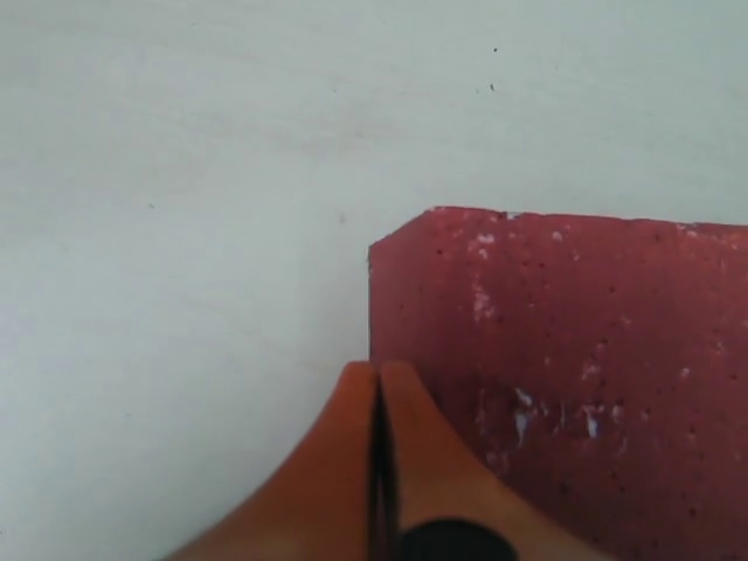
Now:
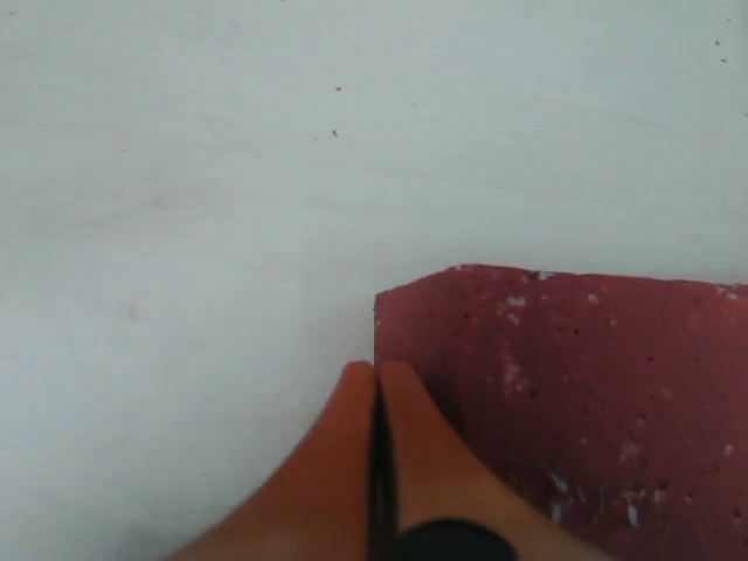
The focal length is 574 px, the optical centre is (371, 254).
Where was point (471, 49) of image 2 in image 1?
[599, 24]
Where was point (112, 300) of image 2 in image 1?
[320, 208]
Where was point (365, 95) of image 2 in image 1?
[511, 58]
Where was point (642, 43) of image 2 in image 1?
[743, 29]
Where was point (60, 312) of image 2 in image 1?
[283, 213]
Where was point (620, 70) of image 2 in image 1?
[723, 51]
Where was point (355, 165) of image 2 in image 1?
[502, 116]
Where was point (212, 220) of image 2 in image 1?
[392, 152]
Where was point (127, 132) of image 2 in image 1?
[331, 77]
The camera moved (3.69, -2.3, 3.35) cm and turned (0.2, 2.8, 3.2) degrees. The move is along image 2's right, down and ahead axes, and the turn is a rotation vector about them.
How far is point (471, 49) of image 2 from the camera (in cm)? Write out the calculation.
Match in image 1: (599, 24)
Lens distortion: small
Without the rotation = (599, 24) rotated by (-0.2, -2.8, -3.2) degrees = (554, 19)
Parallax in x = 554 - 471 = 83 px
Pixels from centre = 554 - 371 = 183 px
Depth = (focal length * move right - pixels from centre * move ahead) / parallax = (574 * 3.69 - 183 * 3.35) / 83 = (2118.06 - 613.05) / 83 = 1505.01 / 83 = 18.1 cm
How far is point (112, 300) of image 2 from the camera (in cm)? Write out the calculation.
Match in image 1: (320, 208)
Lens distortion: small
Without the rotation = (320, 208) rotated by (-0.2, -2.8, -3.2) degrees = (289, 213)
Parallax in x = 289 - 112 = 177 px
Pixels from centre = 289 - 371 = -82 px
Depth = (focal length * move right - pixels from centre * move ahead) / parallax = (574 * 3.69 - (-82) * 3.35) / 177 = (2118.06 - (-274.7)) / 177 = 2392.76 / 177 = 13.5 cm
